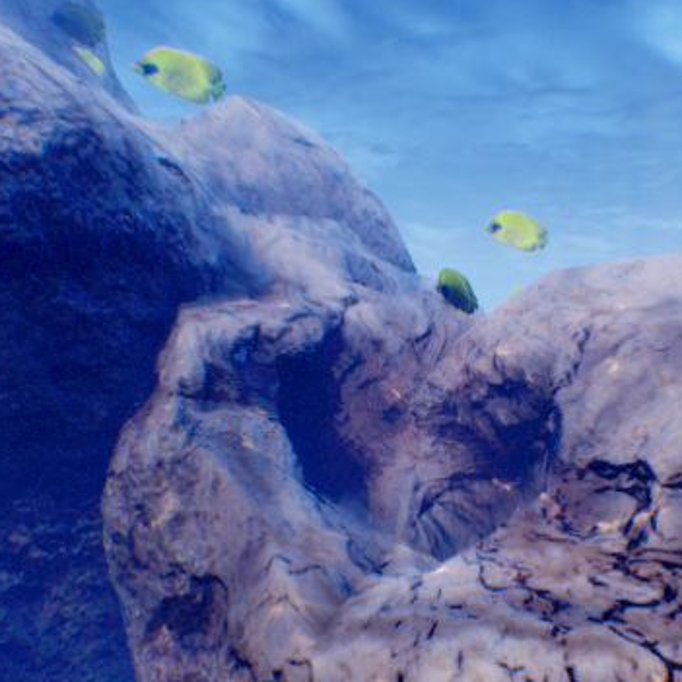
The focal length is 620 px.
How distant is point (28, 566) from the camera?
541cm

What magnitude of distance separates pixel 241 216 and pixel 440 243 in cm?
3396

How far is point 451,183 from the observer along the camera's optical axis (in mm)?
25937

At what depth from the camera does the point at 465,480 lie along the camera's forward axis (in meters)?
5.32

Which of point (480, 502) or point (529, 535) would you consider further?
point (480, 502)

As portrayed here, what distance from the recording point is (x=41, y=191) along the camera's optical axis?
4384mm

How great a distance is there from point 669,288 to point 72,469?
4997 millimetres

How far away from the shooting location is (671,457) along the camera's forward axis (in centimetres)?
347

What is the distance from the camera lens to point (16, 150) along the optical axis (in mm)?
4249

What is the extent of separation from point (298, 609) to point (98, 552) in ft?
8.36

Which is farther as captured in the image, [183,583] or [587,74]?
[587,74]

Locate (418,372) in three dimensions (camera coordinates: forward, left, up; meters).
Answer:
(5.59, -0.73, -0.30)

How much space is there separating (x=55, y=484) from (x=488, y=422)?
3572 mm

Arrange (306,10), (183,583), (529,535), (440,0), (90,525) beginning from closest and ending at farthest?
1. (529,535)
2. (183,583)
3. (90,525)
4. (440,0)
5. (306,10)

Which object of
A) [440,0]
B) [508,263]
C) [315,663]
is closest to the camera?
[315,663]

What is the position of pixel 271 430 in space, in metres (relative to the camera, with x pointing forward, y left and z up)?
(4.78, 0.49, -0.70)

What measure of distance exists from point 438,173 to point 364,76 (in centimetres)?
814

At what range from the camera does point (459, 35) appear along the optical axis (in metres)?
14.6

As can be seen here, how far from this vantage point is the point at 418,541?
17.1 ft

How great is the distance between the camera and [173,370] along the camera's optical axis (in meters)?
4.72

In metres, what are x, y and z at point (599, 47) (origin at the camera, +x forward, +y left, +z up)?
(14.00, -5.86, 6.48)

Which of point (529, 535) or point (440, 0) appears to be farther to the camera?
point (440, 0)

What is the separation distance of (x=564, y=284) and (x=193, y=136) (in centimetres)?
486
